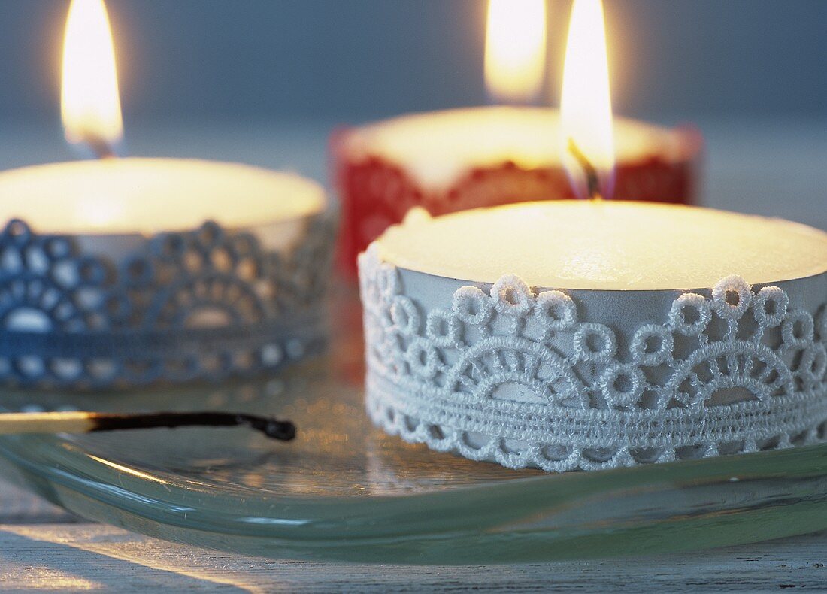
The camera's distance to the white candle at <495, 143> comes out to 0.186 m.
The distance from the camera to the candle wick at <586, 171> is 0.143 m.
The spot at <95, 510> appears at a camera distance of 0.127 m.
The image puts the spot at <446, 330> at a depth of 0.131 m.
From the lens, the spot at <149, 390> is about 0.155 m away.
